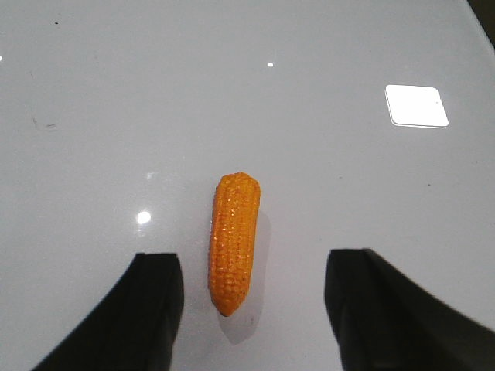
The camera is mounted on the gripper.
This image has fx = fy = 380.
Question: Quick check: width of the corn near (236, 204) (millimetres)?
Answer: It measures about 38 mm.

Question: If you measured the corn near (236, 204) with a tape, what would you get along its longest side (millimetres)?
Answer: It's 135 mm long.

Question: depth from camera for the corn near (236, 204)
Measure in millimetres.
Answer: It's 361 mm away.

